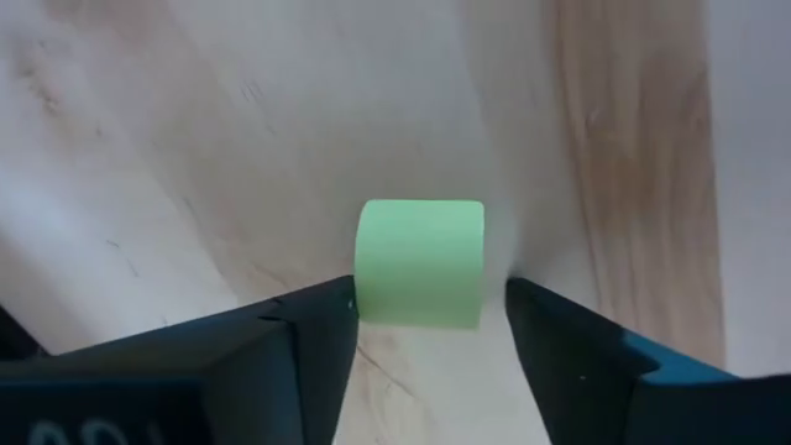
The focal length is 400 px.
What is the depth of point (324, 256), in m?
0.10
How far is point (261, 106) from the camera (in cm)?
8.9
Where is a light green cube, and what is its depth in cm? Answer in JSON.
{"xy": [420, 262], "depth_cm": 8.6}
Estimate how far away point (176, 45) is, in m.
0.09
